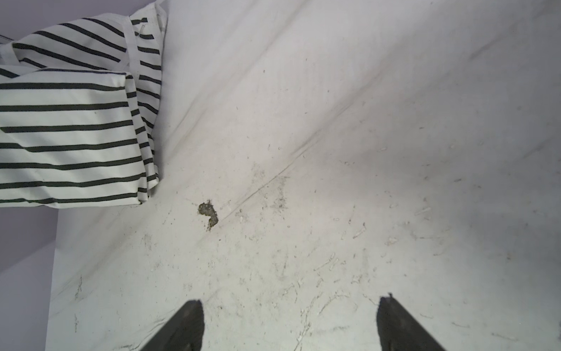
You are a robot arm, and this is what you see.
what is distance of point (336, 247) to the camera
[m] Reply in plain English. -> Depth: 0.159 m.
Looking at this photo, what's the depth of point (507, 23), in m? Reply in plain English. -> Around 0.117 m.
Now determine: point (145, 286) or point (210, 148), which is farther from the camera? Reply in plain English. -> It's point (145, 286).
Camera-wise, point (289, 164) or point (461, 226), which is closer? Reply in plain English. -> The nearer one is point (461, 226).
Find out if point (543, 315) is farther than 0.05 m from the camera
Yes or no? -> yes
